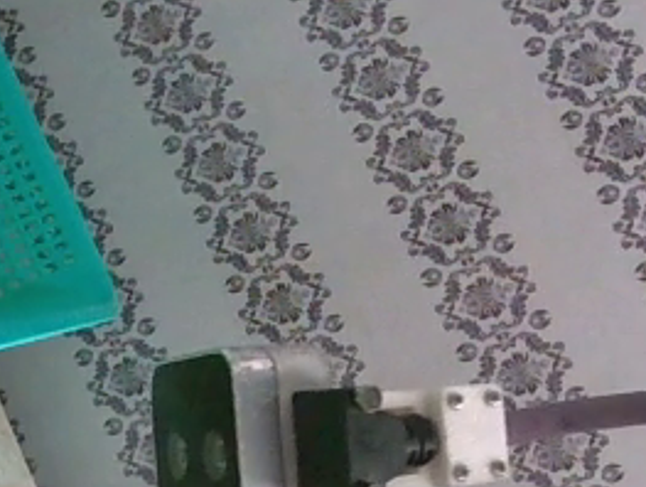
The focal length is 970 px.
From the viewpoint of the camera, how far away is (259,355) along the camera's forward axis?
18.3cm

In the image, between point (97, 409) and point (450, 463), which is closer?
point (450, 463)

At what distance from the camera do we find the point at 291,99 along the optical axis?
74.8 cm

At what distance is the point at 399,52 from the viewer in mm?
741

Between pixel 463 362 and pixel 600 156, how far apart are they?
17.3cm

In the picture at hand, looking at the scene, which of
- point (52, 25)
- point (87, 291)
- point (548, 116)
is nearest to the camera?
point (87, 291)

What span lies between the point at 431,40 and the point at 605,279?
0.213 m

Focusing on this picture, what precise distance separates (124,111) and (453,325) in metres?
0.302

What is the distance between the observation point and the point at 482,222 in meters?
0.717

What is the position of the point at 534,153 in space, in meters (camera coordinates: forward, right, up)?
(0.719, 0.149, 0.061)

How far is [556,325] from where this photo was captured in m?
0.701

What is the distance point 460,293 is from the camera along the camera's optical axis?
2.336 ft

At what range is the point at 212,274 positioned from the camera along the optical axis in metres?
0.738

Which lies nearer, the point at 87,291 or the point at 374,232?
the point at 87,291

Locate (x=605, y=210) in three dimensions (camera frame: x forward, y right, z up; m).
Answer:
(0.707, 0.197, 0.021)

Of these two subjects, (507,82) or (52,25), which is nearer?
(507,82)

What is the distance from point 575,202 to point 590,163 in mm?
29

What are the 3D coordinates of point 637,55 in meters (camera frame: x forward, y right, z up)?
(0.718, 0.217, 0.128)

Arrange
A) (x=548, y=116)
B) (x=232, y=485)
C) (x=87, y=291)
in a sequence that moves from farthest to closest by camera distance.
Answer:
1. (x=548, y=116)
2. (x=87, y=291)
3. (x=232, y=485)

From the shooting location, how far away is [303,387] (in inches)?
7.16

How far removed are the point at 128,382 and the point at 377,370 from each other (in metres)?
0.191

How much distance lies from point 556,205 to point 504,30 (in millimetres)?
131

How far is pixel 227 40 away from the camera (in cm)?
76.0
